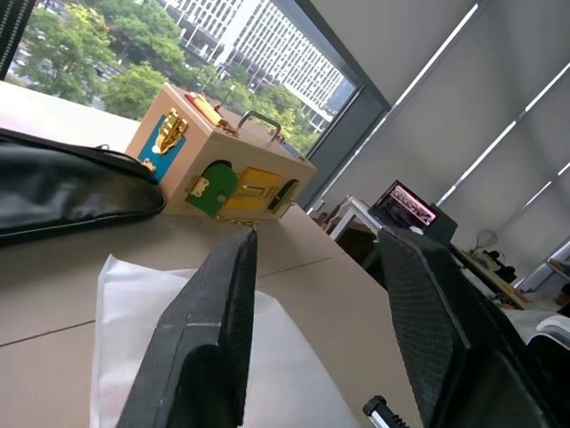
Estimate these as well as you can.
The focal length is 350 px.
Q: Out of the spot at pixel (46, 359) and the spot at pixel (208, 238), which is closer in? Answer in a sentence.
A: That's the spot at pixel (46, 359).
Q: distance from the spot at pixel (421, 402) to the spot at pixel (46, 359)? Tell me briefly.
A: Approximately 24.6cm.
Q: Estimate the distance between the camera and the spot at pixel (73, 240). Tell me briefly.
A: Roughly 33.2cm.
